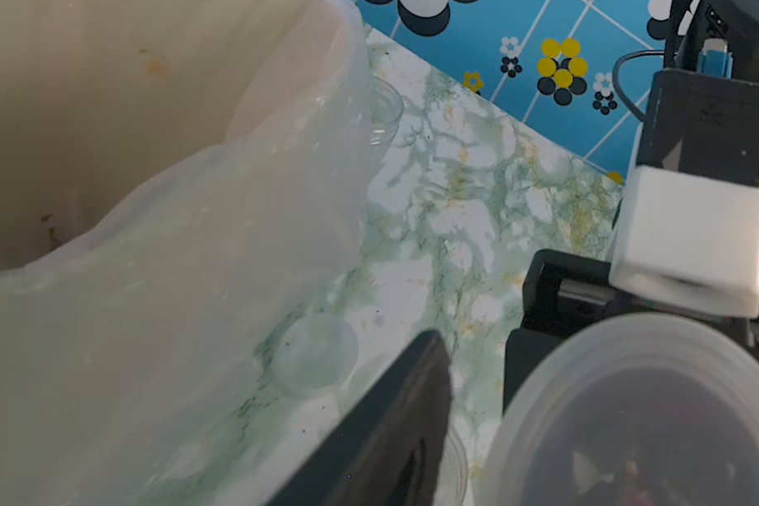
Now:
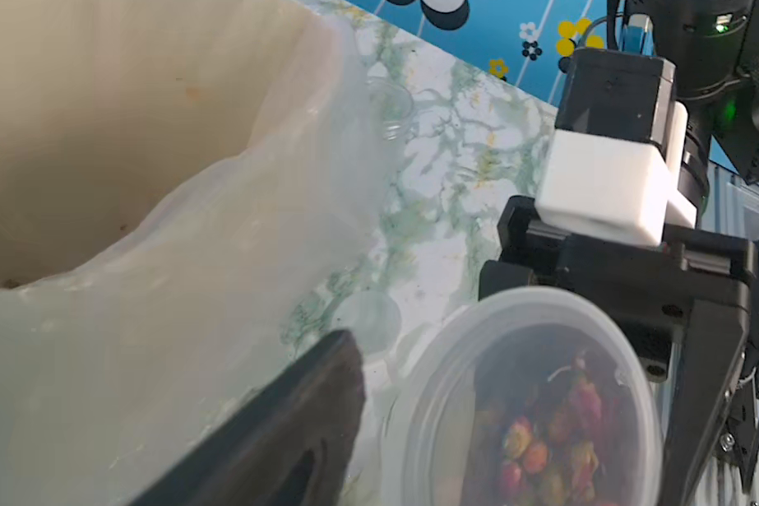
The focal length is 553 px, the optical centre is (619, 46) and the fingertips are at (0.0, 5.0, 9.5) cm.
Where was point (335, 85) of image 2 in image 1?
[342, 75]
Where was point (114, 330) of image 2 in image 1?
[68, 346]
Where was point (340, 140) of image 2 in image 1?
[341, 137]
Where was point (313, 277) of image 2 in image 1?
[297, 294]
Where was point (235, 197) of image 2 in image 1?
[227, 191]
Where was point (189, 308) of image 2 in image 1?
[159, 323]
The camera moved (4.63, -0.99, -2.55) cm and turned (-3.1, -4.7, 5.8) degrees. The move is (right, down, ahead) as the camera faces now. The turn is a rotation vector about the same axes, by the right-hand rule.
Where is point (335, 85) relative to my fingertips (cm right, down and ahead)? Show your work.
Same point in image 1: (342, 75)
Lens distortion: small
Without the rotation = (342, 75) rotated by (3.1, 4.7, -5.8) degrees = (400, 69)
Shift in x = 400 - 335 = 65 px
Pixels from centre = 400 - 619 = -219 px
Depth = (focal length · move right - pixels from centre · move ahead) / shift = (553 · 4.63 - (-219) · (-2.55)) / 65 = (2560.39 - 558.45) / 65 = 2001.94 / 65 = 30.8 cm
Right of the camera = (x - centre x) · depth / focal length = (335 - 619) · 30.8 / 553 = -15.8 cm
Down from the camera = (y - centre y) · depth / focal length = (85 - 46) · 30.8 / 553 = 2.2 cm
Offset = (right, down, depth) - fingertips = (-15.8, 2.2, 30.8) - (0.0, 5.0, 9.5) = (-15.8, -2.8, 21.3) cm
Between the fingers? no
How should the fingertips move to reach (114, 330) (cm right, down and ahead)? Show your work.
Same point in image 1: (68, 346)
Lens distortion: small
Without the rotation = (68, 346) rotated by (3.1, 4.7, -5.8) degrees = (193, 335)
Shift in x = 193 - 114 = 79 px
Pixels from centre = 193 - 619 = -426 px
Depth = (focal length · move right - pixels from centre · move ahead) / shift = (553 · 4.63 - (-426) · (-2.55)) / 79 = (2560.39 - 1086.3) / 79 = 1474.09 / 79 = 18.7 cm
Right of the camera ≈ -17.1 cm
Down from the camera ≈ 9.0 cm
Offset = (right, down, depth) - fingertips = (-17.1, 9.0, 18.7) - (0.0, 5.0, 9.5) = (-17.1, 4.0, 9.2) cm
Between the fingers? no
